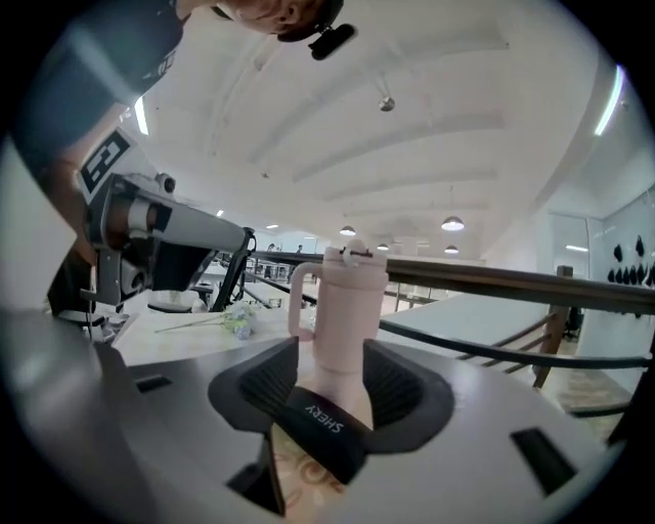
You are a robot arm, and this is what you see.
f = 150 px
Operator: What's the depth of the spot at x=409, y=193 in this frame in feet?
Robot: 14.4
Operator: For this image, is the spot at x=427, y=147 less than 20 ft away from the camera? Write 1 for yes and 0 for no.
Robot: 1
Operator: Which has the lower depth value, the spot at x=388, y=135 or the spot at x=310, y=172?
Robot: spot at x=388, y=135
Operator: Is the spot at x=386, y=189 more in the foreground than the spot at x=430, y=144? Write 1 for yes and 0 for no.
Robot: 0
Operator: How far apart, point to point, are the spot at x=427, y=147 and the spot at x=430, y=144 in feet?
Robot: 0.4
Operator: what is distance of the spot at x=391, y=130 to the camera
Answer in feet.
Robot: 8.2
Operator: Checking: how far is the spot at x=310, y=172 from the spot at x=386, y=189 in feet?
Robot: 8.1
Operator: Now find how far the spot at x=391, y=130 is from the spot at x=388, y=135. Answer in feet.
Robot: 0.6
